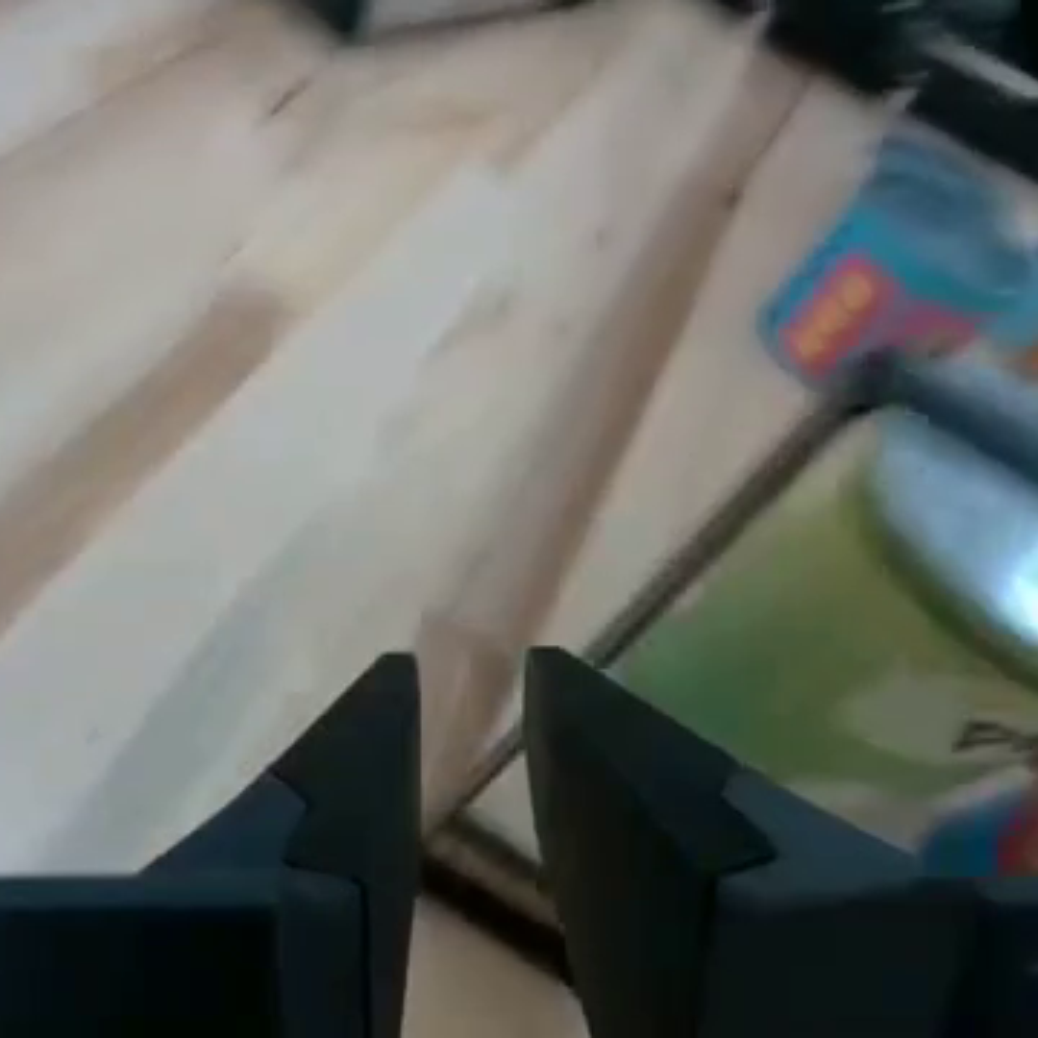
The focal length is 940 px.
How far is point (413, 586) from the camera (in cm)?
29.5
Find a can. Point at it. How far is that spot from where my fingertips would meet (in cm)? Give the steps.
Where the fingertips would meet: pixel (470, 691), depth: about 11.0 cm
Can: pixel (909, 275), depth: about 30.6 cm
Ahead = object depth - fingertip depth = 30.6 - 11.0 = 19.6 cm
Right of the fingertips: about 16.3 cm
Down from the fingertips: about -10.3 cm
Distance = sqrt(ahead^2 + right^2 + down^2) = sqrt(19.6^2 + 16.3^2 + (-10.3)^2) = 27.5 cm
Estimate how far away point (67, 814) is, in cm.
22.8
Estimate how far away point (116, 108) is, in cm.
39.1
